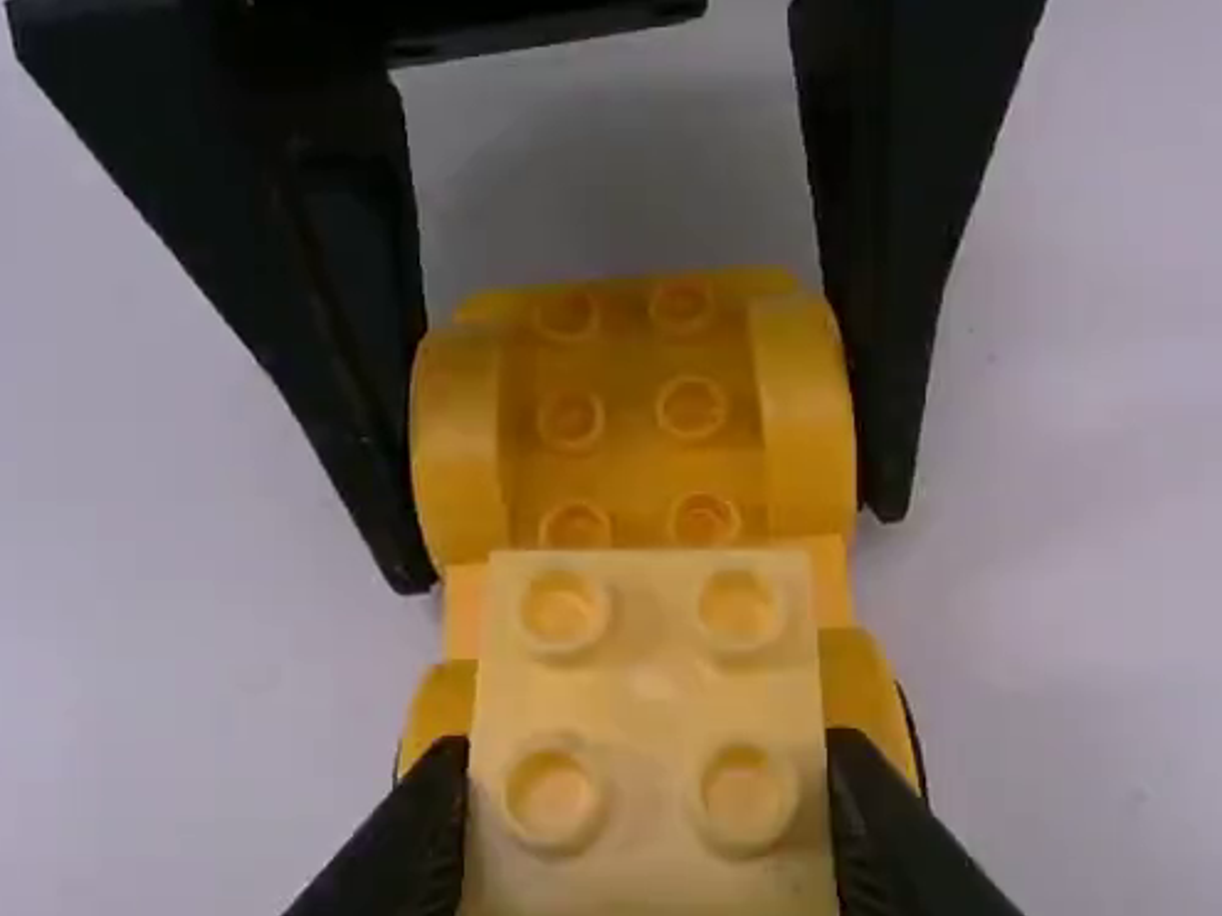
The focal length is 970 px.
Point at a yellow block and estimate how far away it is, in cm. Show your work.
Location: (645, 877)
Endpoints: (472, 781), (823, 781)
Size in the image = 823 - 472 = 351 px
Actual size ≈ 3.0 cm
Depth = focal length * actual size / size in the image = 970 * 3.0 / 351 = 8.3 cm
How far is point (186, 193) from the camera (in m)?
0.099
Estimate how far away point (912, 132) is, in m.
0.100
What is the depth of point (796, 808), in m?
0.081
